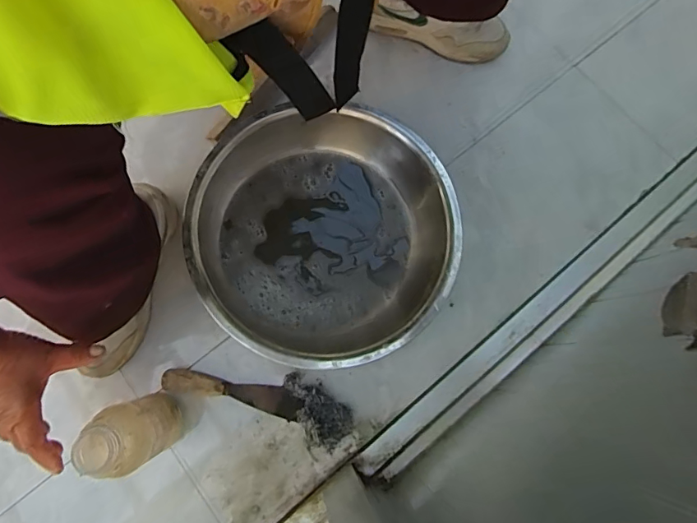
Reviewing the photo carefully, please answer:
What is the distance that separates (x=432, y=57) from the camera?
0.738 meters

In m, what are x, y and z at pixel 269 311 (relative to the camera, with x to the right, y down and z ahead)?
(-0.103, 0.062, 0.607)

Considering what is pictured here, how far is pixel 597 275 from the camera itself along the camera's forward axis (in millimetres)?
690

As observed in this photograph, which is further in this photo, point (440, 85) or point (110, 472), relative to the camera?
point (440, 85)

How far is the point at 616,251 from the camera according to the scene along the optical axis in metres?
0.699

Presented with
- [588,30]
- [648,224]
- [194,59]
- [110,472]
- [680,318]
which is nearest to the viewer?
[194,59]

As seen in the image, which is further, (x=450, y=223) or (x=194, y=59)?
(x=450, y=223)

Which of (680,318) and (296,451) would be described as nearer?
(680,318)

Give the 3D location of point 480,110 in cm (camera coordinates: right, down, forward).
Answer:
(20.2, -23.5, 73.2)

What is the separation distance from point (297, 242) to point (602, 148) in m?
0.495

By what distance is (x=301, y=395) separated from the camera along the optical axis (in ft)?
1.962

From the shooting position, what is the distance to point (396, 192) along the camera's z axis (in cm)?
66.3

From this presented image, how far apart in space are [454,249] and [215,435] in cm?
37.7

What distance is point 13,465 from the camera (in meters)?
0.579

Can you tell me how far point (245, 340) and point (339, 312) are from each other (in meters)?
0.136

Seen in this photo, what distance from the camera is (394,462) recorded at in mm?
602

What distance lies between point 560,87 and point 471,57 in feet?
0.530

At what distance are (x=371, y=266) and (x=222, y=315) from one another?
0.210 meters

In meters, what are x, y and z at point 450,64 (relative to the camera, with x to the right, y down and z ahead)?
(0.163, -0.317, 0.747)

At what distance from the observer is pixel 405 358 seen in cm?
65.1

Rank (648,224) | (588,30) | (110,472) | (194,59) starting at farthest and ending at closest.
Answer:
(588,30)
(648,224)
(110,472)
(194,59)

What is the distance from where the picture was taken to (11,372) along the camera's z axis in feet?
1.311

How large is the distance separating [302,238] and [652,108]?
0.606 meters
